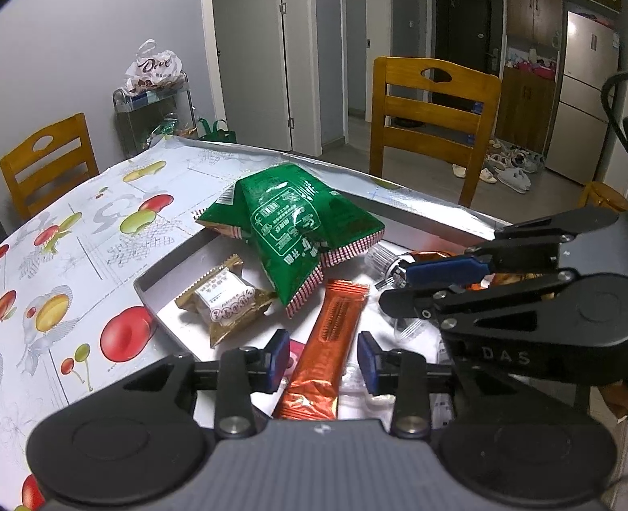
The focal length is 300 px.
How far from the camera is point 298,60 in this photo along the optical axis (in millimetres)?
1968

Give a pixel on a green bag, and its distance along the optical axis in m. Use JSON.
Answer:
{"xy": [292, 225], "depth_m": 0.196}

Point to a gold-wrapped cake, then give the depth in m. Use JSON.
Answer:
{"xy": [225, 302], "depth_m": 0.187}

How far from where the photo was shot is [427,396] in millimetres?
68

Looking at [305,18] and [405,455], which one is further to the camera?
[305,18]

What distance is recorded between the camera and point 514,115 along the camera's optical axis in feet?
7.964

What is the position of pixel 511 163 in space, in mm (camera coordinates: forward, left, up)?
(2195, -1785, 849)

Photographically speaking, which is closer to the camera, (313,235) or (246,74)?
(313,235)

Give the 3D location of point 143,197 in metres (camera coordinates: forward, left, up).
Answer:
(0.392, 0.256, 0.088)

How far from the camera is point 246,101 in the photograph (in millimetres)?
2422

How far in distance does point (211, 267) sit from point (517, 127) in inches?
136.54

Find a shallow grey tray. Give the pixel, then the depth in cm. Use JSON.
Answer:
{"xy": [146, 286], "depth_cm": 20.4}

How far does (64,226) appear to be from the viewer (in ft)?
1.181

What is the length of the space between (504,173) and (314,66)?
5.592ft

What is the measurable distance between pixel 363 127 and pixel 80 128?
2761mm

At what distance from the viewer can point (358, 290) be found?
8.61 inches

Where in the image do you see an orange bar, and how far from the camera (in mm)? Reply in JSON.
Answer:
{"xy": [336, 318], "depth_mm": 191}

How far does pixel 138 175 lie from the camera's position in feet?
1.524

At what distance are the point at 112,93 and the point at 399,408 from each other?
1.556 metres

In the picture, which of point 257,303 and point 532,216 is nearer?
point 257,303

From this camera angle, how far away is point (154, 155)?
534 millimetres
